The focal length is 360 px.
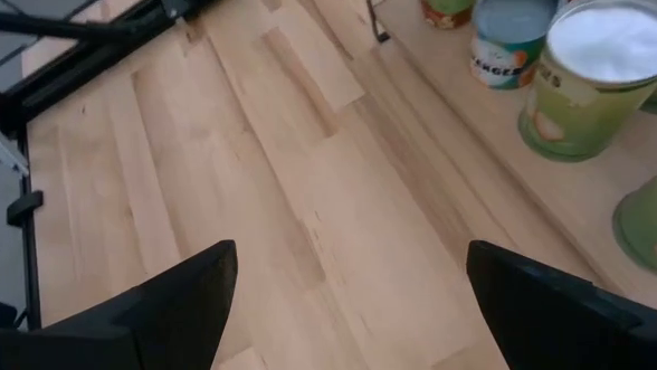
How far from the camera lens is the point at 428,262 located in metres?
0.33

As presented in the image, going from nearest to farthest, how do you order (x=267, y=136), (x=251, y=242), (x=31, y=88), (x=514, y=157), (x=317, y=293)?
1. (x=514, y=157)
2. (x=317, y=293)
3. (x=251, y=242)
4. (x=267, y=136)
5. (x=31, y=88)

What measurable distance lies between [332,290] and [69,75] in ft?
1.80

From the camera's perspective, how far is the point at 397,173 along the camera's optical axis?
370 millimetres

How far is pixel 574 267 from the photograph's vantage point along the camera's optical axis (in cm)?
29.5

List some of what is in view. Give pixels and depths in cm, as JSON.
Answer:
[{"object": "green-labelled cans", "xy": [594, 82], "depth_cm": 20.4}]

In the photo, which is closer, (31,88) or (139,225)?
(139,225)

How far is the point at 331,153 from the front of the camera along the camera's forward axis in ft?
1.32

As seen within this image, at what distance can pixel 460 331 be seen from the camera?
30.0cm

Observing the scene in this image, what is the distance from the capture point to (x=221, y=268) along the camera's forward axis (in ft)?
0.30

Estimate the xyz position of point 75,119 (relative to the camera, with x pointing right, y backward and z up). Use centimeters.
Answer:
(-38.9, -55.5, 10.1)

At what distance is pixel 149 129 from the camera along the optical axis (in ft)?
1.64

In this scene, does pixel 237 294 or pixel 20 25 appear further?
pixel 20 25

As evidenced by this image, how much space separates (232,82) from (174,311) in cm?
45.9

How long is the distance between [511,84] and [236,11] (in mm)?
407

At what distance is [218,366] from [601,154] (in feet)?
1.24

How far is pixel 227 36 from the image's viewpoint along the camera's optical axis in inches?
20.73

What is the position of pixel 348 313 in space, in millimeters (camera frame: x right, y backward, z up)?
(18, -330, -117)
